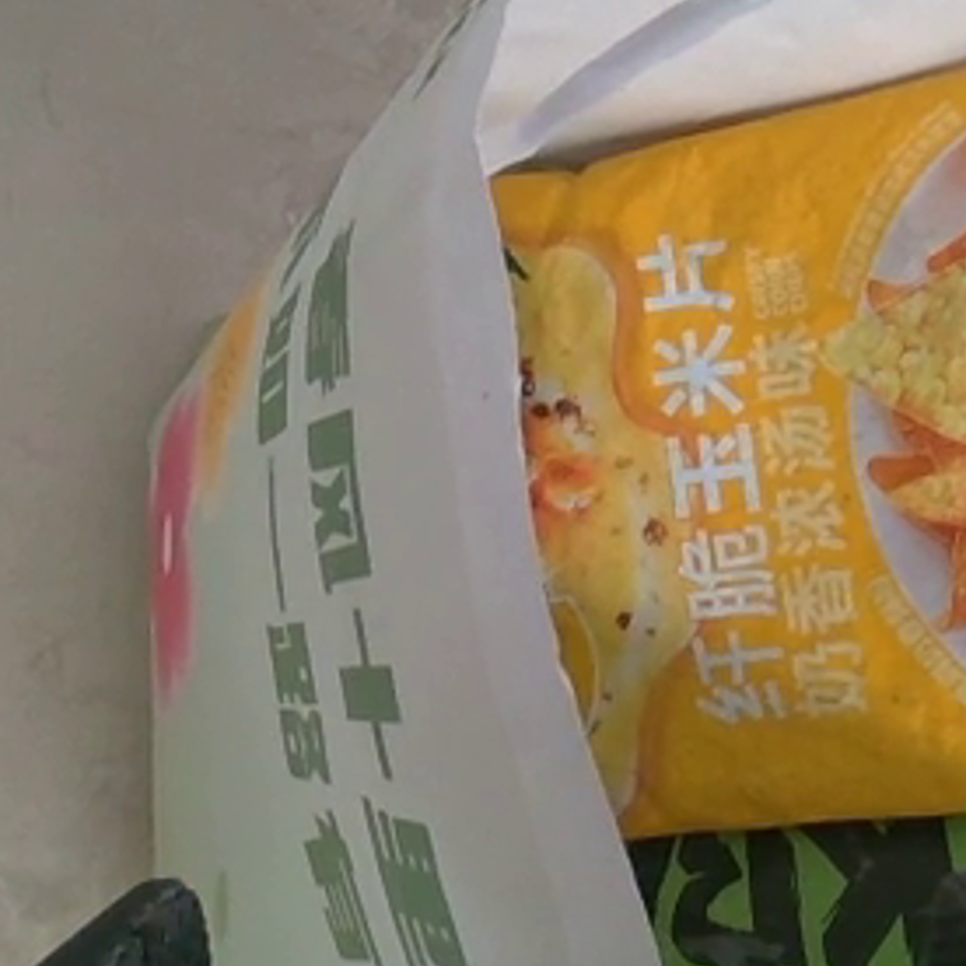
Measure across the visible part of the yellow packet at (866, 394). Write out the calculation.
Physical size ~ 12.7 cm
Opposite edges: (813, 108), (945, 813)
Apparent size = sqrt((945 - 813)**2 + (813 - 108)**2) = 717 px
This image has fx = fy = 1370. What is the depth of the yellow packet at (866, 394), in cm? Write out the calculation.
Depth = focal length * physical size / apparent size = 1370 * 12.7 / 717 = 24.3 cm
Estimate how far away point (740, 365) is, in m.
0.25
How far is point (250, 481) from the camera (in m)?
0.19
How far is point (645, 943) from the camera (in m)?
0.12
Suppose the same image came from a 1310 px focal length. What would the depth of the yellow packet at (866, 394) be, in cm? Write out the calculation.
Depth = focal length * physical size / apparent size = 1310 * 12.7 / 717 = 23.2 cm
